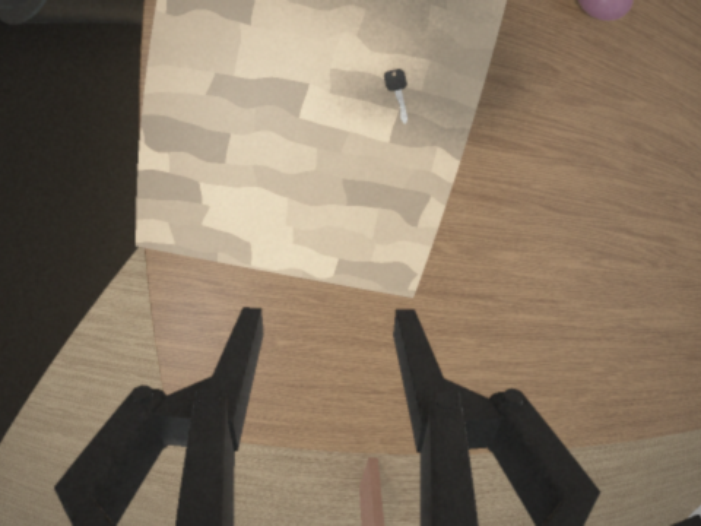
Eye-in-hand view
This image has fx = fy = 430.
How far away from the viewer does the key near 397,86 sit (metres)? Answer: Looks like 0.356 m.
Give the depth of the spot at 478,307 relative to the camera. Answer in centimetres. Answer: Roughly 48.0 cm.
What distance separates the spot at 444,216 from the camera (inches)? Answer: Roughly 16.7 in.
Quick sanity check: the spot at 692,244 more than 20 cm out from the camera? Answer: Yes.
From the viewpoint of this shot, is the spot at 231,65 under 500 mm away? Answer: Yes.
